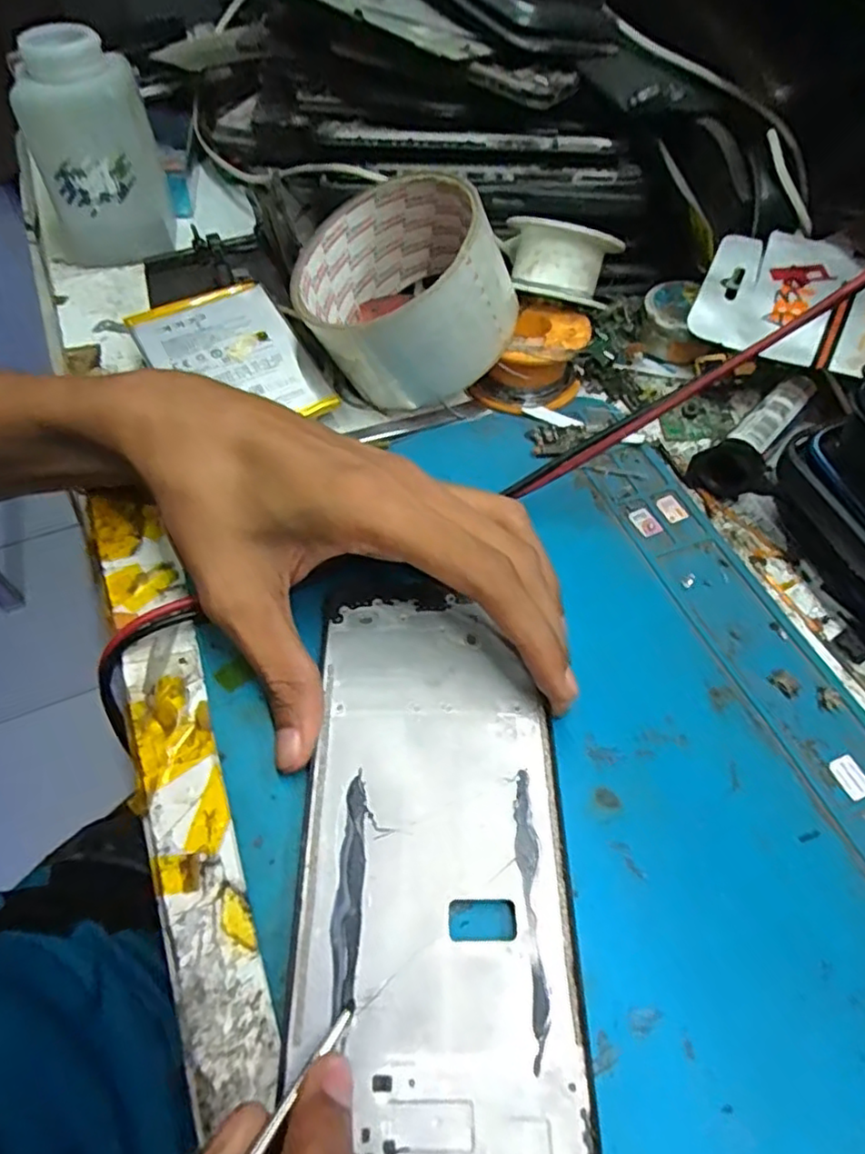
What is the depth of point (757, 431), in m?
0.26
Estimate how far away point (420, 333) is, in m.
0.25
